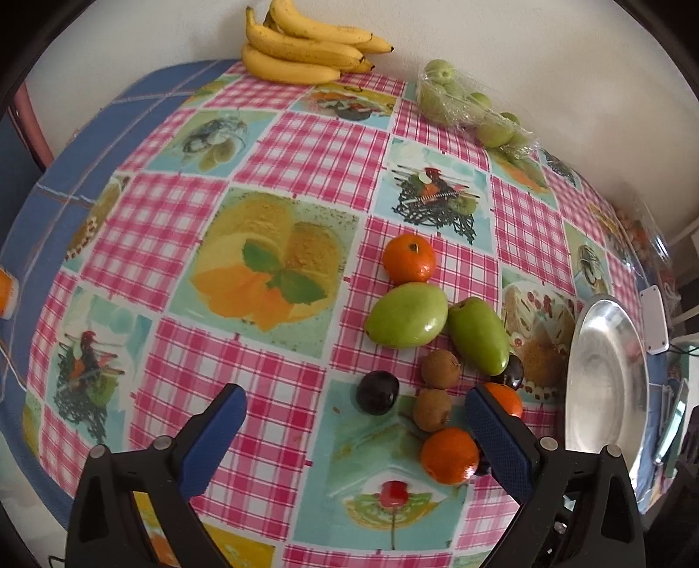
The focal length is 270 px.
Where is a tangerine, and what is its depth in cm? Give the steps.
Pixel: (409, 255)
Endpoints: (382, 261), (435, 255)
Size in pixels = √((435 − 382)² + (261 − 255)²) = 53 px
Physical size ≈ 3.6 cm
Depth = focal length × physical size / size in pixels = 270 × 3.6 / 53 = 18.3 cm
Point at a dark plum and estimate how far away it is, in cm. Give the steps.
Pixel: (377, 391)
Endpoints: (358, 387), (397, 397)
Size in pixels = √((397 − 358)² + (397 − 387)²) = 40 px
Physical size ≈ 2.3 cm
Depth = focal length × physical size / size in pixels = 270 × 2.3 / 40 = 15.5 cm
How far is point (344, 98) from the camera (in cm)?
26.9
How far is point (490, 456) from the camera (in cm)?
8.0
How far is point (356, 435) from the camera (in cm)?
15.3
